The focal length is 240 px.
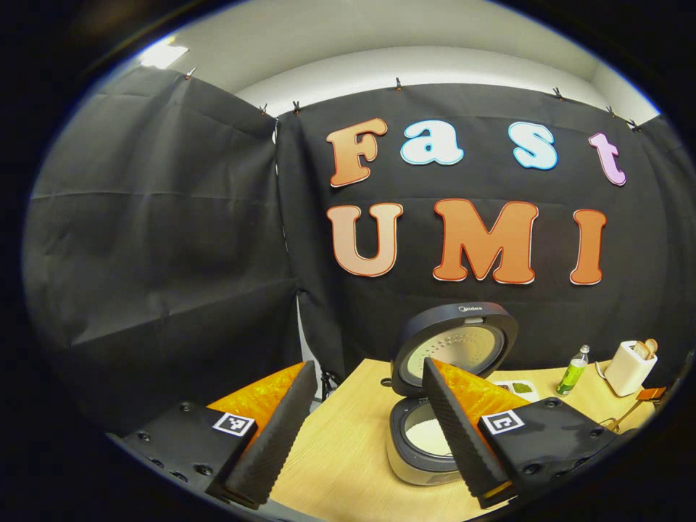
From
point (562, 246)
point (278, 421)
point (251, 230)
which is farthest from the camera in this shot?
point (251, 230)

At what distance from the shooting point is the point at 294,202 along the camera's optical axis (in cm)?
105.0

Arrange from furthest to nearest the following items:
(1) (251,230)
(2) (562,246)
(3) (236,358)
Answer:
1. (1) (251,230)
2. (3) (236,358)
3. (2) (562,246)

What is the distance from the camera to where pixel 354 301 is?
102.1 centimetres

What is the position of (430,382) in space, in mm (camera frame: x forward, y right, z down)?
(120, 50, 86)

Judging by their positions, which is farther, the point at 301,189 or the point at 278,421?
the point at 301,189

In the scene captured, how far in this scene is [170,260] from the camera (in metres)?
0.560

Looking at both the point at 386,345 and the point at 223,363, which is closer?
the point at 223,363

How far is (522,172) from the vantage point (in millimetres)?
592

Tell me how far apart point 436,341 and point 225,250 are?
763 millimetres

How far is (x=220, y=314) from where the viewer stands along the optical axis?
70.2 centimetres

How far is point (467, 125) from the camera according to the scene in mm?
657

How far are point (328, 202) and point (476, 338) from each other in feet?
2.762

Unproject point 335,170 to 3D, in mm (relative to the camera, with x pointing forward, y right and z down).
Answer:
(935, -61, -444)

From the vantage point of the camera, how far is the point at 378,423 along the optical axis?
0.481 metres

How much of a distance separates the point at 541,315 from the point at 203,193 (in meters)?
1.322

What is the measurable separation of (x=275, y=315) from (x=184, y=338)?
453 mm

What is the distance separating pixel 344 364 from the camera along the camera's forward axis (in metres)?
1.167

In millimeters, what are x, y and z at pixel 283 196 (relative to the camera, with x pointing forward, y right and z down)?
(1057, -319, -353)

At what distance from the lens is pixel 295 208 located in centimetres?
105.2

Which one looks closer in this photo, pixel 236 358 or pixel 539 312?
pixel 539 312

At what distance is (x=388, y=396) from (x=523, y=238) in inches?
29.71

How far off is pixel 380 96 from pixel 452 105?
0.333 m
